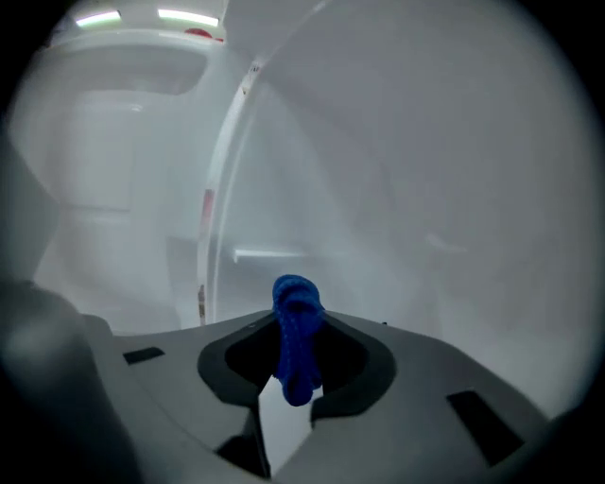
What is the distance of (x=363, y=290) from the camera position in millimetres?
171

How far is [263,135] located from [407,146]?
0.148 m

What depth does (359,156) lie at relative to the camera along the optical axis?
134mm

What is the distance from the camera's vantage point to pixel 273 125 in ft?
0.306

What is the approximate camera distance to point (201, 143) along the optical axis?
8.7 centimetres

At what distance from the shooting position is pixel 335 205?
148 mm

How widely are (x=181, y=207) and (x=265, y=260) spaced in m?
0.091

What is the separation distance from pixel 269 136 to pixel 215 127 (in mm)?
46

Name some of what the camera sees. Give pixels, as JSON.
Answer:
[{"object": "blue cloth", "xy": [297, 331]}]

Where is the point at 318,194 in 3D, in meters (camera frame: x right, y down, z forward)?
(0.015, -0.045, 0.136)

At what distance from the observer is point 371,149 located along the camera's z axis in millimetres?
132

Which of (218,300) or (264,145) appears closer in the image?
(264,145)

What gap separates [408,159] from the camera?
12.4 centimetres

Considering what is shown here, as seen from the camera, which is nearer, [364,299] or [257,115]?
[257,115]

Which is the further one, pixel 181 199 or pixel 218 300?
pixel 218 300

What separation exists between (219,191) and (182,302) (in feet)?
0.443

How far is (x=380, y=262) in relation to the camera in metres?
0.161

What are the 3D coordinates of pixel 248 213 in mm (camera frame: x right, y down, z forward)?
(-46, -23, 114)
